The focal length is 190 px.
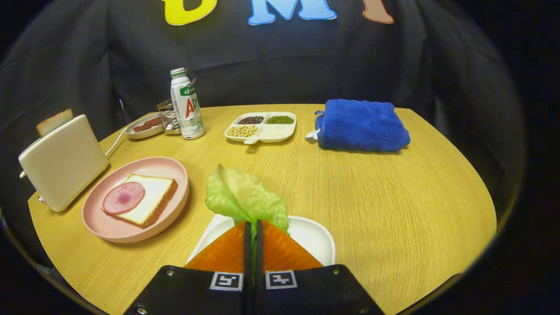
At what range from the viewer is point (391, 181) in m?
0.26

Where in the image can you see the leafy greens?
(244, 197)

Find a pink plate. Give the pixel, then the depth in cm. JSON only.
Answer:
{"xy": [114, 224], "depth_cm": 17.1}

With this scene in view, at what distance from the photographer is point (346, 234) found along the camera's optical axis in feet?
0.62

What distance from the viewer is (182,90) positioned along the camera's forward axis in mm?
353

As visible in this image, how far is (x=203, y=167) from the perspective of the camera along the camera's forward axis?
0.32 m

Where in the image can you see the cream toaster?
(63, 160)

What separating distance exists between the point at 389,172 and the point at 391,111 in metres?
0.17

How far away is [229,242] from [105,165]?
0.42m

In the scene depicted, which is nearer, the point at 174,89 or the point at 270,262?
the point at 270,262

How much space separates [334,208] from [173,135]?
18.07 inches

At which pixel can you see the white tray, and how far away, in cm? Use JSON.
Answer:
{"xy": [312, 236], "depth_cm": 17.8}

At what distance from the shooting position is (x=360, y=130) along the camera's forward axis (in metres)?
0.33

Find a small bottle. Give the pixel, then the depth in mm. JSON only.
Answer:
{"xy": [186, 103], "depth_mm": 373}

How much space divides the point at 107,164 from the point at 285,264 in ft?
1.54

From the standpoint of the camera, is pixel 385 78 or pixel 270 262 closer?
pixel 270 262

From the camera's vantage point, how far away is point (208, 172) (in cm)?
30.2

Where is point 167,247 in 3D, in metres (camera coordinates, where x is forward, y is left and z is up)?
(0.168, 0.130, -0.129)

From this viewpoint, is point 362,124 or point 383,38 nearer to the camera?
point 362,124

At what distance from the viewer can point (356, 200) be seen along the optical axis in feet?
0.78

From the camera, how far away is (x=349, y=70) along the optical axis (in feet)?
2.02

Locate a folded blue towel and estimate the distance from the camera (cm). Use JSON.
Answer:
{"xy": [361, 125], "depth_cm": 32.8}

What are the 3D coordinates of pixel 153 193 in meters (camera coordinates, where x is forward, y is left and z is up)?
(0.220, 0.182, -0.063)
